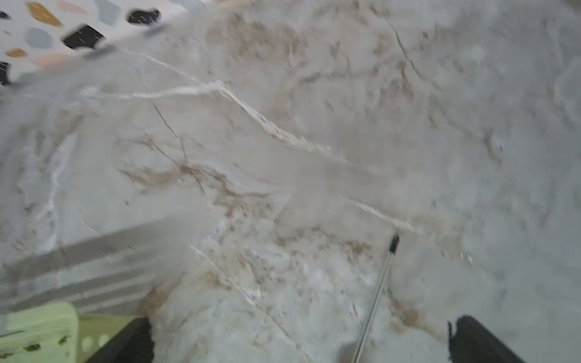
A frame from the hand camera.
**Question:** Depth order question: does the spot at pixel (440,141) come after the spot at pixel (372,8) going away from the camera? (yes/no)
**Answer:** No

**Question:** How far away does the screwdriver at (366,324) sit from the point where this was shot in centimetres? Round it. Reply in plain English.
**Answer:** The camera depth at the screwdriver at (366,324) is 25 centimeters.

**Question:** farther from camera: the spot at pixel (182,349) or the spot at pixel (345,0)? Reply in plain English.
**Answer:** In this photo, of the spot at pixel (182,349) and the spot at pixel (345,0), the more distant one is the spot at pixel (345,0).

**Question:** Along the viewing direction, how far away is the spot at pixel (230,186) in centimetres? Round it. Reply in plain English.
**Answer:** The distance between the lens and the spot at pixel (230,186) is 32 centimeters.

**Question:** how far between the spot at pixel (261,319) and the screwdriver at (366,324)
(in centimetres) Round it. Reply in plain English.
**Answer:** Straight-line distance, the spot at pixel (261,319) to the screwdriver at (366,324): 9 centimeters.

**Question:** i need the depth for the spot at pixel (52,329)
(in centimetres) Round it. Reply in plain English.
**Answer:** Measured from the camera, the spot at pixel (52,329) is 28 centimeters away.

